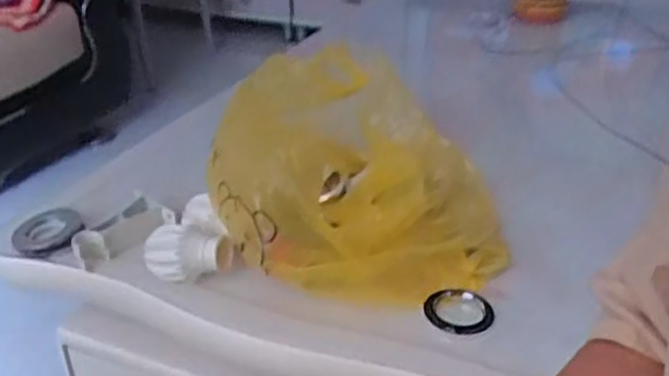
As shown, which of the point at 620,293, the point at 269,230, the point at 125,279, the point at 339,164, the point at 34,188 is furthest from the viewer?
the point at 34,188

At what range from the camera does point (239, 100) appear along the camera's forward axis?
2.499 ft

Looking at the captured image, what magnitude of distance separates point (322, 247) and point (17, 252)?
343 millimetres

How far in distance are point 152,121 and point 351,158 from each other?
141.5 centimetres

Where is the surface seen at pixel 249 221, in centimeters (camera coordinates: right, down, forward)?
(-7.8, 3.1, 66.4)

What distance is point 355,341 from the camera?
0.647 meters

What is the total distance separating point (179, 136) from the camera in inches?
44.05

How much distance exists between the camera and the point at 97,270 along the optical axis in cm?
75.0

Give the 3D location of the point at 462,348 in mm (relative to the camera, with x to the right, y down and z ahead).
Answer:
(113, 141, 641)

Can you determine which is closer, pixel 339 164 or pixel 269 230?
pixel 269 230

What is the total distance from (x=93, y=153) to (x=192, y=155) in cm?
80.7

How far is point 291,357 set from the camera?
2.180 ft

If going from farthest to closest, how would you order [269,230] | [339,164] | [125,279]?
[339,164] > [125,279] > [269,230]

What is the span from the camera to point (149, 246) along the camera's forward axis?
71.3cm

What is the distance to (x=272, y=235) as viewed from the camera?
2.141 feet

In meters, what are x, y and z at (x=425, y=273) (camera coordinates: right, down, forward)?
(0.087, 0.081, 0.694)

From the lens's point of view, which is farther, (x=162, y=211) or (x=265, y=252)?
(x=162, y=211)

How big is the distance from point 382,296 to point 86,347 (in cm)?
39.7

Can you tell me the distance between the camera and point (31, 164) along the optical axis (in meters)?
1.886

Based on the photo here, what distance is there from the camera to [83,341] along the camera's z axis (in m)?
0.855

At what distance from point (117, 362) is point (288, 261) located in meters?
0.315

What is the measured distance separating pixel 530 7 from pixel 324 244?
3.659 ft

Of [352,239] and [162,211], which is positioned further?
[162,211]
